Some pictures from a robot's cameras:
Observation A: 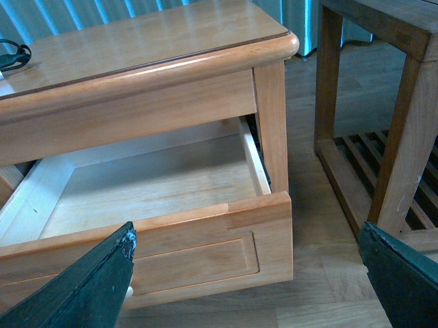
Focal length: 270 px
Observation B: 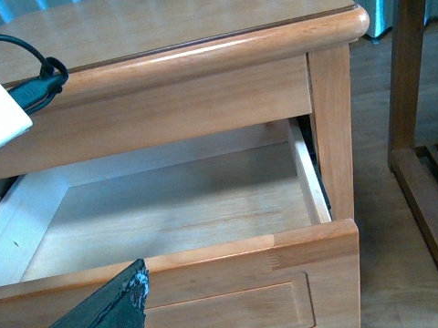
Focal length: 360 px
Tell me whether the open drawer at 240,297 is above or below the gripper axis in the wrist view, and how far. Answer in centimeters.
13.8 centimeters down
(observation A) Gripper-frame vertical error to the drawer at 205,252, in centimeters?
14.3 centimeters down
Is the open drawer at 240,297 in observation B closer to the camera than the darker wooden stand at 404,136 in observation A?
Yes
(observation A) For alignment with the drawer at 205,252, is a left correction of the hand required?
Yes
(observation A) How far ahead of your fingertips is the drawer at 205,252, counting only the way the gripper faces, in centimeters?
12.0 centimeters
